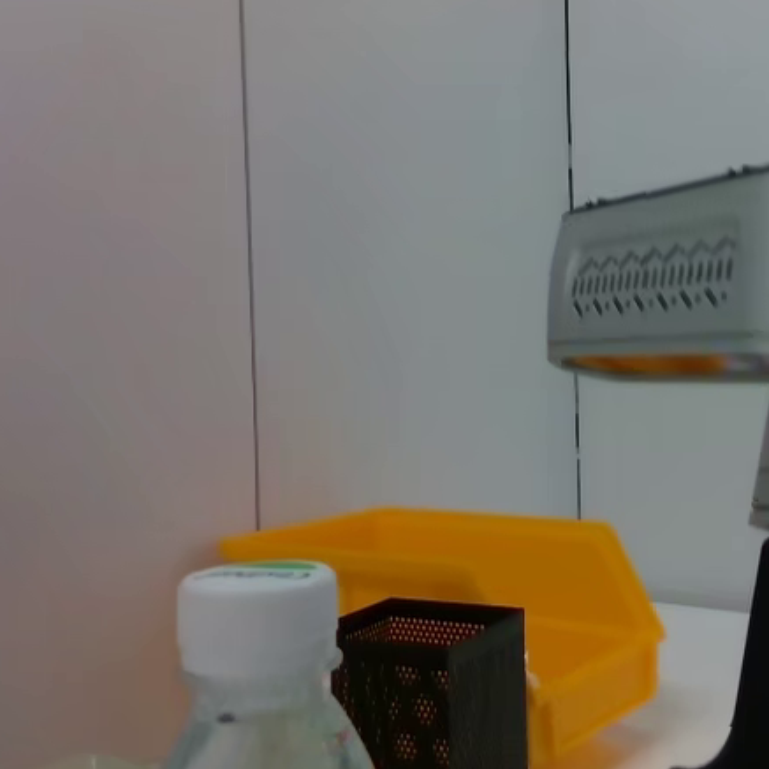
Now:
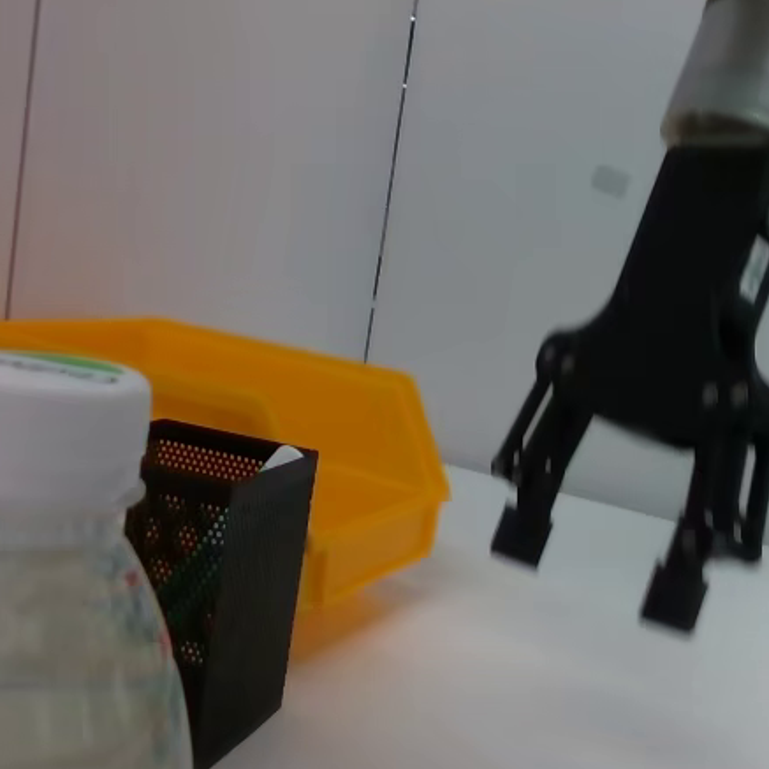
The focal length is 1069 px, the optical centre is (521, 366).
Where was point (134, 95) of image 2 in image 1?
[336, 318]
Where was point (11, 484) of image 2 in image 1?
[242, 666]
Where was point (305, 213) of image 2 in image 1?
[498, 388]
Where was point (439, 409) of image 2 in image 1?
[655, 550]
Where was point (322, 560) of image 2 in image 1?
[547, 712]
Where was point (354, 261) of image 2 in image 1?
[551, 422]
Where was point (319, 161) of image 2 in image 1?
[504, 339]
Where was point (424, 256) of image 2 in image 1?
[616, 406]
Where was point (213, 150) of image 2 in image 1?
[409, 350]
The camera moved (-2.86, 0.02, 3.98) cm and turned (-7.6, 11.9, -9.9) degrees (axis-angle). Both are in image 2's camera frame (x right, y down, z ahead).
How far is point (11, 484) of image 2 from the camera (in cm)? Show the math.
Same point in image 1: (242, 666)
Lens distortion: small
With the camera's turn undone = (242, 666) rotated by (7.6, -11.9, 9.9) degrees = (-40, 462)
Shift in x = -40 - 11 = -51 px
Pixels from centre = -40 - 521 = -561 px
Depth = (focal length * move right - pixels from centre * move ahead) / shift = (1069 * (-2.86) - (-561) * 3.98) / (-51) = (-3057.34 - (-2232.78)) / (-51) = -824.56 / (-51) = 16.2 cm
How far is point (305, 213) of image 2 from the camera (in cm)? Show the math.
Same point in image 1: (498, 388)
Lens distortion: small
With the camera's turn undone = (498, 388) rotated by (7.6, -11.9, 9.9) degrees = (280, 220)
Shift in x = 280 - 305 = -25 px
Pixels from centre = 280 - 521 = -241 px
Depth = (focal length * move right - pixels from centre * move ahead) / shift = (1069 * (-2.86) - (-241) * 3.98) / (-25) = (-3057.34 - (-959.18)) / (-25) = -2098.16 / (-25) = 83.9 cm
